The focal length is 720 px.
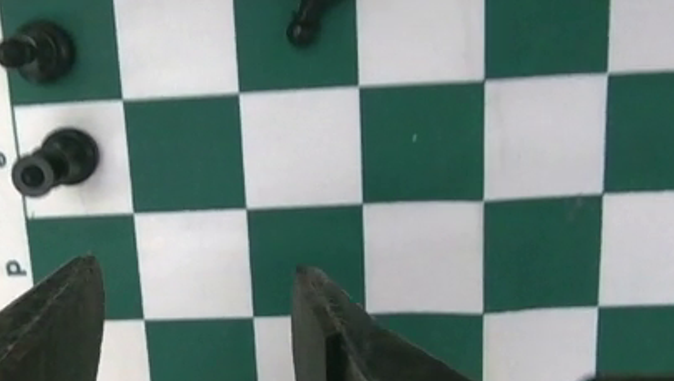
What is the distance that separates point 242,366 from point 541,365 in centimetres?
9.8

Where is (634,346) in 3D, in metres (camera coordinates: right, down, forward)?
(0.094, 0.050, 0.247)

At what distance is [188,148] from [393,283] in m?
0.079

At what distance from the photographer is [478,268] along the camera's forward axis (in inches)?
9.37

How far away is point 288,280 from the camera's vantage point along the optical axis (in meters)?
0.235

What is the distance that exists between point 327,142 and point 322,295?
11.0 centimetres

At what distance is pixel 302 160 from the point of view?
0.746 ft

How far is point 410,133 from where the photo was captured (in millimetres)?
228

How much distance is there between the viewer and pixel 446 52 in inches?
8.80

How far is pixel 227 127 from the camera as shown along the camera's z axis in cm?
22.4

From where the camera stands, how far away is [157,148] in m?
0.224

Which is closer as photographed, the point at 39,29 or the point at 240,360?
the point at 39,29

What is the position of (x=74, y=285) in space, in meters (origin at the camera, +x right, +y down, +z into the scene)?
(-0.048, 0.017, 0.124)

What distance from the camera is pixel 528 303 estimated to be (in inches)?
9.51

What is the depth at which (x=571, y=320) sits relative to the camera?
24.4cm

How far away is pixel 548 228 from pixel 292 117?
8.8 centimetres

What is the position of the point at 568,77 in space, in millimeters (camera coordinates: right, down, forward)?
(68, -34, 228)

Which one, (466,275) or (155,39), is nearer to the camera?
(155,39)

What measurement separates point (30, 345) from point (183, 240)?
0.446 feet

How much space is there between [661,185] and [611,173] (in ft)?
0.051

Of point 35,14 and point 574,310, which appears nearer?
point 35,14
